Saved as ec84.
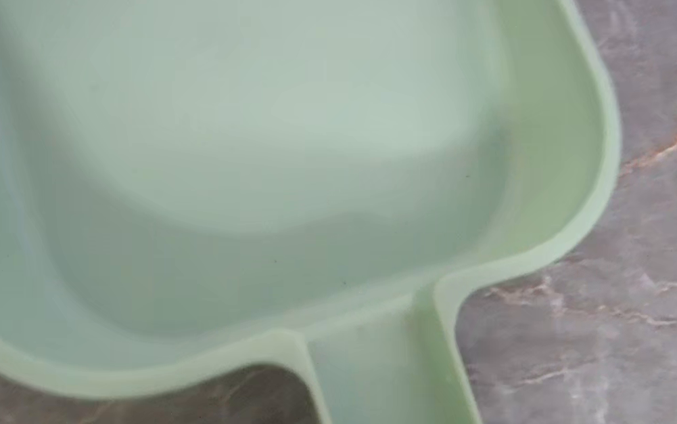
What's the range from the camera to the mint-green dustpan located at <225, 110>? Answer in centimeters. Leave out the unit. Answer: 11.8
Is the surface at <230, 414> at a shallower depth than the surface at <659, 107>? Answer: yes
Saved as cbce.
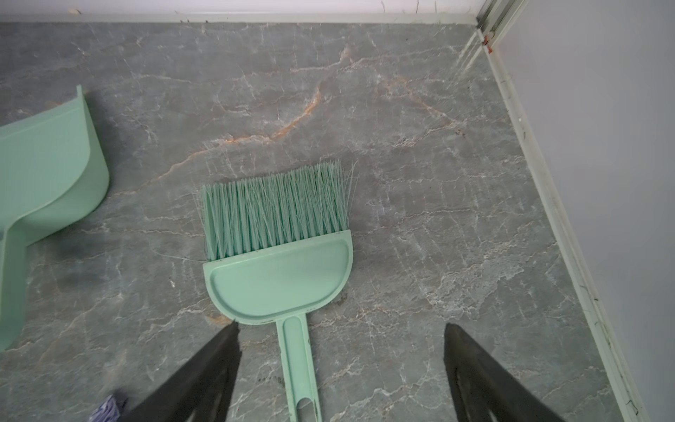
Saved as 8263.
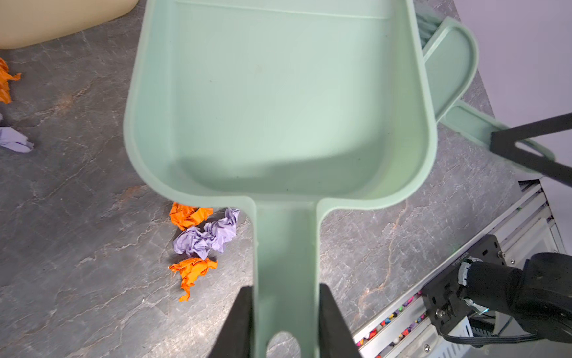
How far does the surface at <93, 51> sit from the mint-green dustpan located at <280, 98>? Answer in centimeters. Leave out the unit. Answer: 23.1
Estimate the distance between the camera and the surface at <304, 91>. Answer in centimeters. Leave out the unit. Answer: 12.8
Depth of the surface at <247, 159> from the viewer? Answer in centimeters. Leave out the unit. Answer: 12.2
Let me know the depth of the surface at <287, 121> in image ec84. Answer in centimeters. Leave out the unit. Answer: 12.0
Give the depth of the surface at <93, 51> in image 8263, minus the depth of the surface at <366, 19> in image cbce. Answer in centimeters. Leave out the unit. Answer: -8.6
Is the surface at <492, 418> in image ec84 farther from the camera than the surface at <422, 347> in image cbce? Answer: no
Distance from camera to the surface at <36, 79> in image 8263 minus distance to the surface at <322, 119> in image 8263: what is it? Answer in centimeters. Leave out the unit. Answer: 7.2
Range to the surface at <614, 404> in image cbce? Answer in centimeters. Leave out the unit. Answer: 19.0
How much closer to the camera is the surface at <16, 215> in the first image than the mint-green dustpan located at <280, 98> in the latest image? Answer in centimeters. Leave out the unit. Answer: 2.4
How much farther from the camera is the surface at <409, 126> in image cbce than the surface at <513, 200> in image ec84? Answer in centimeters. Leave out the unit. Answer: 13.1
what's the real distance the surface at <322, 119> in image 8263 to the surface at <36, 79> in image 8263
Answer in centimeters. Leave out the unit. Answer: 27.3
